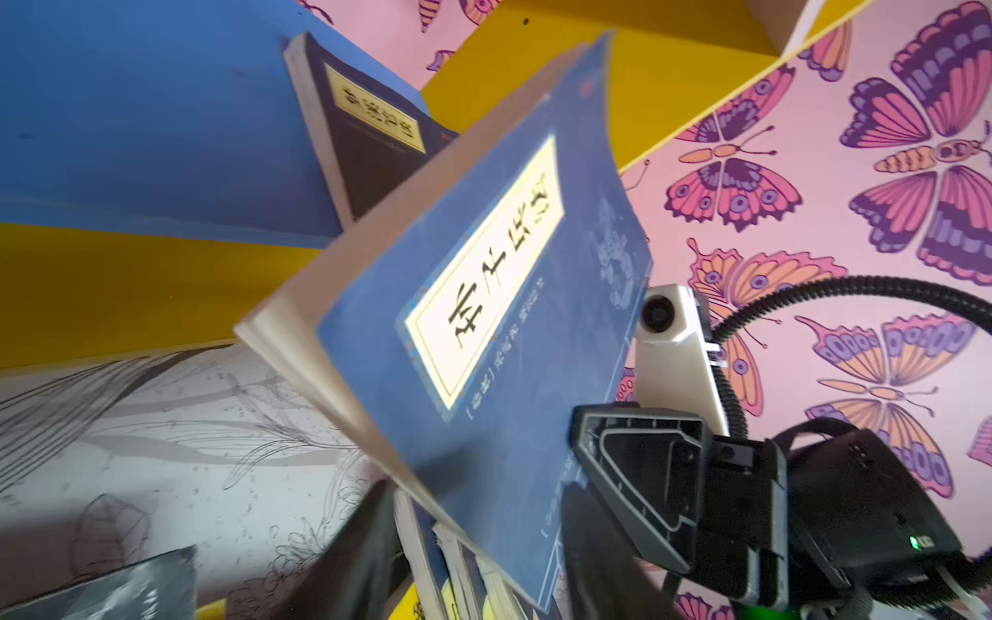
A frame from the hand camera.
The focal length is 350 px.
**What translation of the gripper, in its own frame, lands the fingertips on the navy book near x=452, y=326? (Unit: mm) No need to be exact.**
left by 5, up by 41, forward by 18

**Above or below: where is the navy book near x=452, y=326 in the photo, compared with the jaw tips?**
above

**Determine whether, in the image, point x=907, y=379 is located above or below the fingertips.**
above

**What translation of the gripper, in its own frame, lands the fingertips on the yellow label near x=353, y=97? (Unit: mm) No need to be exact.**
left by 81, up by 99, forward by 211

